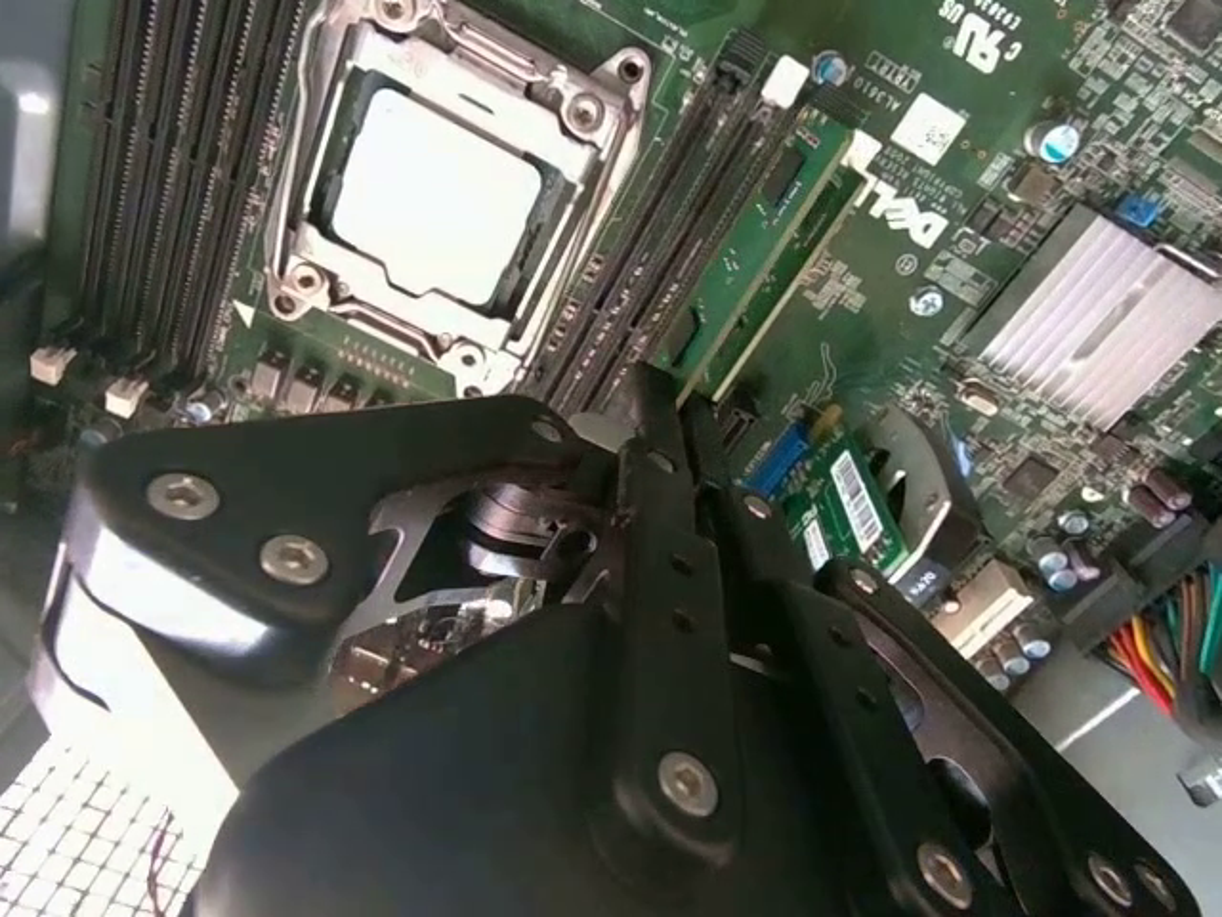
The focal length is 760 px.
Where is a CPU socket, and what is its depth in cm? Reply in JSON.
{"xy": [461, 161], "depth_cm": 17.7}
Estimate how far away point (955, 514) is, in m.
0.15
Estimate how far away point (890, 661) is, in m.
0.11
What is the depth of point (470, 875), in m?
0.06
